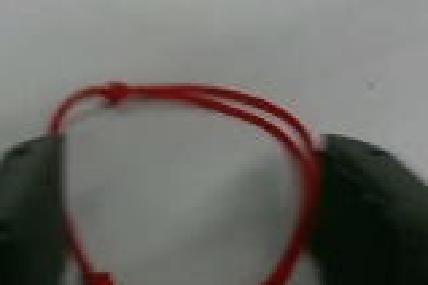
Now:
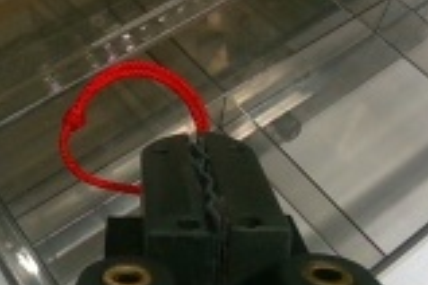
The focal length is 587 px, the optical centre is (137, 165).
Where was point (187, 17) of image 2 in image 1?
out of view
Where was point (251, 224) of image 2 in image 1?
on the gripper
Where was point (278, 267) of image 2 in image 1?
on the gripper
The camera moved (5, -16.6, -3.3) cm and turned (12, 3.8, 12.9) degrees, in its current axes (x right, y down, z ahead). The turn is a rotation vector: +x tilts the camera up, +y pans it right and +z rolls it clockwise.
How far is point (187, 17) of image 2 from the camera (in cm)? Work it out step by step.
Match in image 1: out of view, so can't triangulate
Estimated depth ≈ 17.1 cm
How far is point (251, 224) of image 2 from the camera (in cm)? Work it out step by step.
Match in image 1: it moves with the camera, so can't triangulate
Estimated depth ≈ 8.4 cm
